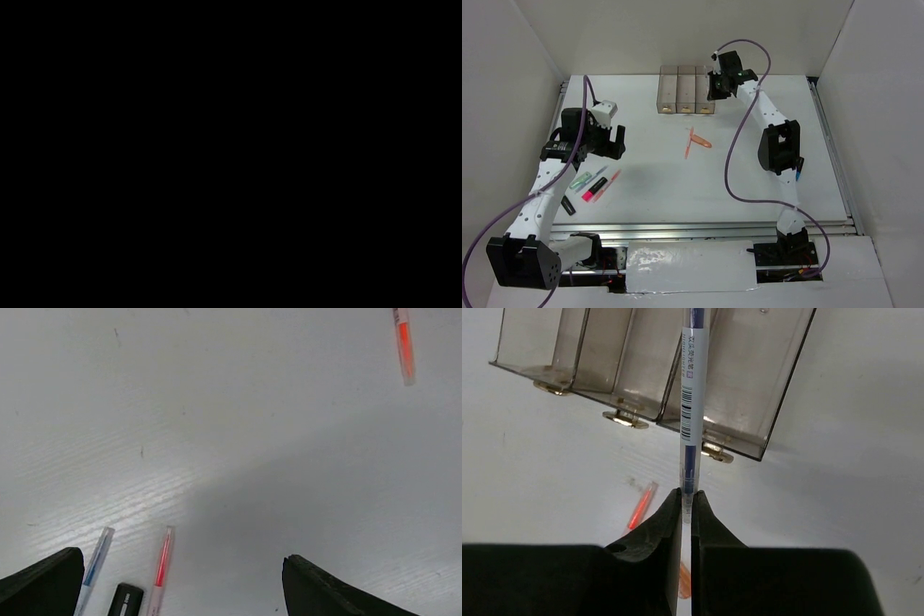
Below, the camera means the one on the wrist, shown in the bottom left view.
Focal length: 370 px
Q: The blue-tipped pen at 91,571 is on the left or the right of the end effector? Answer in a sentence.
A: With the gripper as reference, the blue-tipped pen at 91,571 sits to the left.
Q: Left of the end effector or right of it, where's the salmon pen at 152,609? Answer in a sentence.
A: To bring the tool in line with the salmon pen at 152,609, nudge it left.
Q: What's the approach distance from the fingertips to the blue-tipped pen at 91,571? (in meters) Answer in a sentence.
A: The approach-axis offset between the TCP and the blue-tipped pen at 91,571 is 0.089 m.
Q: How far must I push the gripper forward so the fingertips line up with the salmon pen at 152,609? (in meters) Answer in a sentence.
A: The gripper's remaining advance to be level with the salmon pen at 152,609 is 0.064 m.
